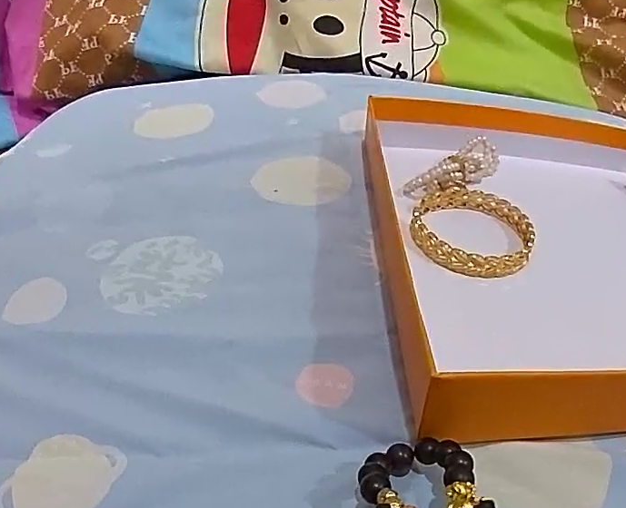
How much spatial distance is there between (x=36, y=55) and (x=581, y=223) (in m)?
0.484

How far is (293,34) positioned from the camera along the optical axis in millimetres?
446

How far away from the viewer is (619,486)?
14.2 centimetres

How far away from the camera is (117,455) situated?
157mm

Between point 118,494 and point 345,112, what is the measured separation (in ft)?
0.891

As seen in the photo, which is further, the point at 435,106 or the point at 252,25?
the point at 252,25

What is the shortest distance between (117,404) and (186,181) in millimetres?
139

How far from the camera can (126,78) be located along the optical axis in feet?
1.512

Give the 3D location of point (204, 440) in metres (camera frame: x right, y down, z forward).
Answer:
(-0.034, 0.055, 0.161)

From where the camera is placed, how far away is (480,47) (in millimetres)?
482

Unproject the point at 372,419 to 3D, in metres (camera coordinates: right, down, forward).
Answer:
(0.018, 0.051, 0.167)

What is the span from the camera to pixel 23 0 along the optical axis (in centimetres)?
45.6

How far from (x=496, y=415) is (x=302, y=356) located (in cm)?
7.1

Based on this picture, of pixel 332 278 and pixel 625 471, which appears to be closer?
pixel 625 471

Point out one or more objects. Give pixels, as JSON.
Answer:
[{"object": "gold braided bangle", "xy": [474, 235]}]

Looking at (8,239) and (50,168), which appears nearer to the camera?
(8,239)

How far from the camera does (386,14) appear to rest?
1.529 ft

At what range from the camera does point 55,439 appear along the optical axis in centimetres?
16.1
